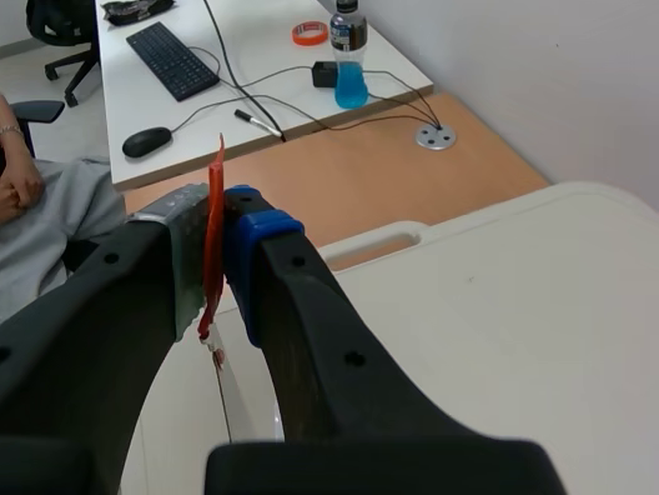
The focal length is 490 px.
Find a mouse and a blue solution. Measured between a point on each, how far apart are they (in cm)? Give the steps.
Mouse: pixel (144, 141), depth ≈ 101.1 cm
Blue solution: pixel (352, 89), depth ≈ 101.2 cm
Offset across the image ≈ 44.5 cm
Depth offset = 101.2 - 101.1 = 0.1 cm
Distance = √(offset across the image² + depth offset²) = √(44.5² + 0.1²) = 44.5 cm
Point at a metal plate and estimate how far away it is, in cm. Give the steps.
Position in the image: (429, 138)
Edges: (416, 136), (456, 139)
Size in pixels = √((456 - 416)² + (139 - 136)²) = 40 px
Physical size ≈ 7.3 cm
Depth = focal length × physical size / size in pixels = 490 × 7.3 / 40 = 89.4 cm
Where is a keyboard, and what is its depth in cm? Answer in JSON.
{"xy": [175, 64], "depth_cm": 123.6}
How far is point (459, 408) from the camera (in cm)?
38.0
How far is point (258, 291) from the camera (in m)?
0.10
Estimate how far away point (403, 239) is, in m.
0.52
